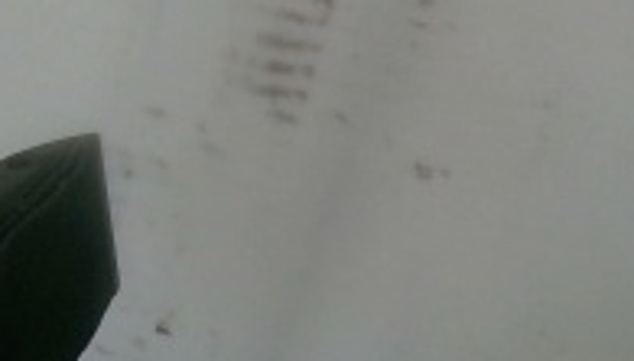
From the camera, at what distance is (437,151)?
31.2 cm

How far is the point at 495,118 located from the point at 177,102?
14.4 cm

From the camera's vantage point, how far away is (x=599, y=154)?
30.3 cm

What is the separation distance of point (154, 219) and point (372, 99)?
0.116m

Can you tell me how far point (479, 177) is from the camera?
31.1 cm

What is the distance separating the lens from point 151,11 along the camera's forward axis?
0.322m

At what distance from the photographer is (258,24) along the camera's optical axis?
0.316 metres

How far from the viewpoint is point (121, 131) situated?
33.2 cm

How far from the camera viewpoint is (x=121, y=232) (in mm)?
338

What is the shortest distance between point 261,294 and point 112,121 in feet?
0.348

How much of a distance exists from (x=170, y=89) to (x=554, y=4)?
17.5 cm

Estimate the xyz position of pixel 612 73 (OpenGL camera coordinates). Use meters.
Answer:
(0.128, 0.047, -0.298)

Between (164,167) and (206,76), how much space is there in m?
0.047

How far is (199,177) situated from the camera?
1.080 feet

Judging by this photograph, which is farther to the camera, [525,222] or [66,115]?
[66,115]

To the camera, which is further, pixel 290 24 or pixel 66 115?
pixel 66 115

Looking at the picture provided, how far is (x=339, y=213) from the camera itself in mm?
322

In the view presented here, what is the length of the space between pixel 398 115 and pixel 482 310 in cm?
9.6

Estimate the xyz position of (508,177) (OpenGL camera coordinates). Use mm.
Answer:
(85, 2, -310)

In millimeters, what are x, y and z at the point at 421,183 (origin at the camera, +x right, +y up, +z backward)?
(47, -1, -315)
